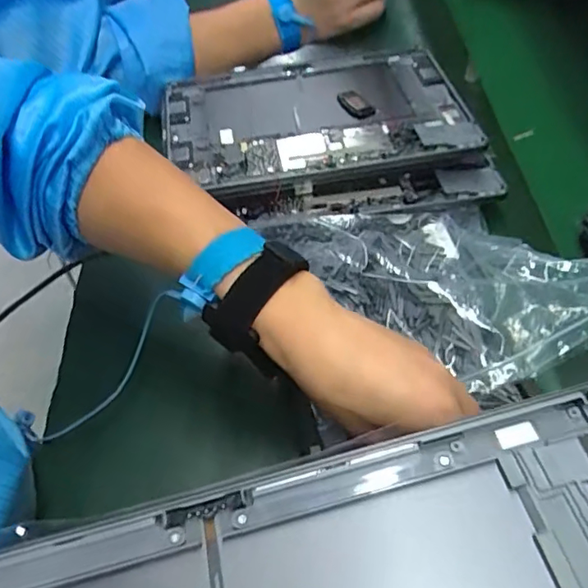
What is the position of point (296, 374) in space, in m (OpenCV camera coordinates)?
(0.001, 0.042, 0.285)

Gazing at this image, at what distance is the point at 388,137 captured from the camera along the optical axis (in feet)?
1.477

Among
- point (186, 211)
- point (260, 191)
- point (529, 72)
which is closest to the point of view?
point (186, 211)

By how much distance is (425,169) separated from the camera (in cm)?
44.7

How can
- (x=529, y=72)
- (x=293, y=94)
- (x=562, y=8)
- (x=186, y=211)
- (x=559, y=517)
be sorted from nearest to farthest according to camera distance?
(x=559, y=517)
(x=186, y=211)
(x=293, y=94)
(x=562, y=8)
(x=529, y=72)

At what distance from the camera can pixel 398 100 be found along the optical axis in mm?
475

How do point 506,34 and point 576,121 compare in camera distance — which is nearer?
point 506,34

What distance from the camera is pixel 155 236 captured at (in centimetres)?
30.0

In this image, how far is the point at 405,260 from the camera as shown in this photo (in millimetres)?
419

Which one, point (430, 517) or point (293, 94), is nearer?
point (430, 517)

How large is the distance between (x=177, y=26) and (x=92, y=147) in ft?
0.899

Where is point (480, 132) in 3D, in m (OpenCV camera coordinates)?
(0.149, -0.130, 0.439)

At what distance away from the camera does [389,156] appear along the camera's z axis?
0.434m

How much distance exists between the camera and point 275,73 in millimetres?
521

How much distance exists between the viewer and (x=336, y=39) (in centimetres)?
57.3

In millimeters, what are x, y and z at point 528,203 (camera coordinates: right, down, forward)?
(190, -74, 444)

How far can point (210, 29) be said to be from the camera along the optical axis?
534mm

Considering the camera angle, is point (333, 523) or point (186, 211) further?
point (186, 211)

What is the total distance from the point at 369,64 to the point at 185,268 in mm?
332

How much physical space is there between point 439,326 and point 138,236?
20.8 centimetres

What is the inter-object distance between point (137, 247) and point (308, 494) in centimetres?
19.6

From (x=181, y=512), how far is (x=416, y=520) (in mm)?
67

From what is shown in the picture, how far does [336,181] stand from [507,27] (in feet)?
2.073
